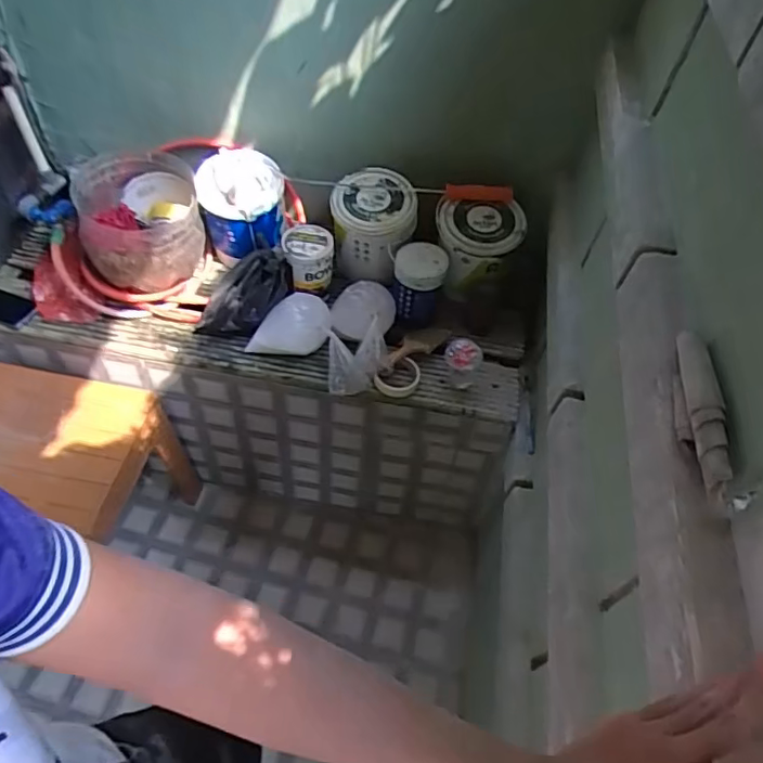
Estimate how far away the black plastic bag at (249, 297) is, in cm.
124.6
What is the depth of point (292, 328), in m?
1.202
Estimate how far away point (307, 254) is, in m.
1.243
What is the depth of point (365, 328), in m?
1.185
